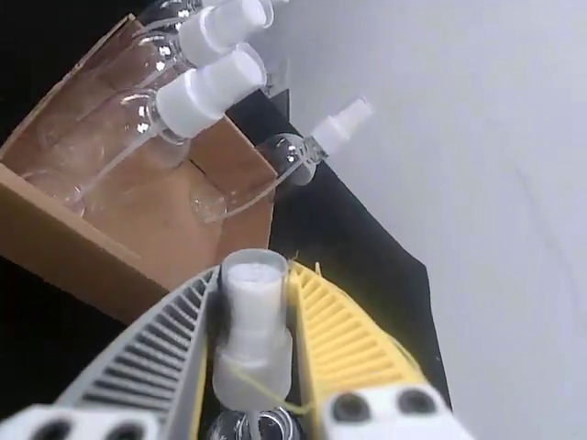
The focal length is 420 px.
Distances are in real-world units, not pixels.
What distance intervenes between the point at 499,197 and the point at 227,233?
722 millimetres

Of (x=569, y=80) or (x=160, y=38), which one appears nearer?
(x=160, y=38)

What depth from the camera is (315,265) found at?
0.435 m

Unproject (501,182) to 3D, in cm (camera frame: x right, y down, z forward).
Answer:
(45.5, -6.7, 87.4)

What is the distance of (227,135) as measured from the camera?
306mm

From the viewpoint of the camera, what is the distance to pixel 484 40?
1.042 m

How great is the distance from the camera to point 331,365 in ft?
0.295

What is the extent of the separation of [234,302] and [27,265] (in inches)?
5.37

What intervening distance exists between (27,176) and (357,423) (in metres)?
0.208

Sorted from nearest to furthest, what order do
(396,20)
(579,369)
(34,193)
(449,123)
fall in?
(34,193)
(579,369)
(449,123)
(396,20)

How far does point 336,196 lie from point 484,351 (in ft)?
1.470

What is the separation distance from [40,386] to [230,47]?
176mm

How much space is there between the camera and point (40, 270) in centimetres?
20.2

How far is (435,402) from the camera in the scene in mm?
76

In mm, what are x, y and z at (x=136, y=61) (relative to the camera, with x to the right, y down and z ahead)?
(-77, -80, 218)

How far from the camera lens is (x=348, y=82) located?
1276 mm

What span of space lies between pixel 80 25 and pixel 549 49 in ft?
3.267

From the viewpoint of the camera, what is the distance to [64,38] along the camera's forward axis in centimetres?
27.5

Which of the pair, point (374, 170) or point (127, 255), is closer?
point (127, 255)

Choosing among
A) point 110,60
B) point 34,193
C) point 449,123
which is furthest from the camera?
point 449,123

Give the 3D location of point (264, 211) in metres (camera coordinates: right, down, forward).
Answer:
(-0.015, -0.003, 0.322)

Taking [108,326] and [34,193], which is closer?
[34,193]

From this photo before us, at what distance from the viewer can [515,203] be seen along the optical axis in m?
0.836
